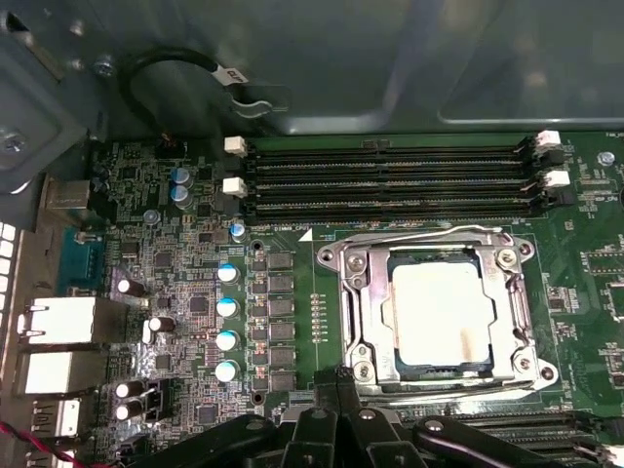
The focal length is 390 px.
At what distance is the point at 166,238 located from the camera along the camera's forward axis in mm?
180

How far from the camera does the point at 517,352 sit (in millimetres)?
165

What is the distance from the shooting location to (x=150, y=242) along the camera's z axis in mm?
180

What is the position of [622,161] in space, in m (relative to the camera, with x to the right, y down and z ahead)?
(0.162, -0.040, 0.198)

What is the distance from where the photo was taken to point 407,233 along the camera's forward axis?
18.2cm

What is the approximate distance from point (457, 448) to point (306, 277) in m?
0.095

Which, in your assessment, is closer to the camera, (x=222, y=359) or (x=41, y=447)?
(x=41, y=447)

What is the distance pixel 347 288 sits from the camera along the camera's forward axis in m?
0.172

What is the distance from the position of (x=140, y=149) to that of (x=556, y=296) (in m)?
0.211

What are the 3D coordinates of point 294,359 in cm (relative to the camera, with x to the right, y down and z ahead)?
(-0.6, 5.2, 16.5)

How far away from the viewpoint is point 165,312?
17.2 centimetres

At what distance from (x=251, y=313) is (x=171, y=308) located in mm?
36

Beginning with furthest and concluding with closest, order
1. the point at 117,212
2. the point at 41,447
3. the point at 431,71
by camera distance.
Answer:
the point at 117,212, the point at 431,71, the point at 41,447

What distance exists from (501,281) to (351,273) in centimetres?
6.8

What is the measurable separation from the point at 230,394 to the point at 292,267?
0.060 metres

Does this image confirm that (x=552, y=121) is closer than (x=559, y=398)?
No

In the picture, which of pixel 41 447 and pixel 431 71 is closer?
pixel 41 447

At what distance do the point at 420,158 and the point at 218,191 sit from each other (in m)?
0.100

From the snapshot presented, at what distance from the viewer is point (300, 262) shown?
179 mm

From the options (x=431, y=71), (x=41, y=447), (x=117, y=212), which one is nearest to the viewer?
(x=41, y=447)

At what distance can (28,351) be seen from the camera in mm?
139

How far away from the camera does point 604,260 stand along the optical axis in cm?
18.3

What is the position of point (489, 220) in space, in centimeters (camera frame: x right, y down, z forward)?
(8.7, -0.8, 18.6)
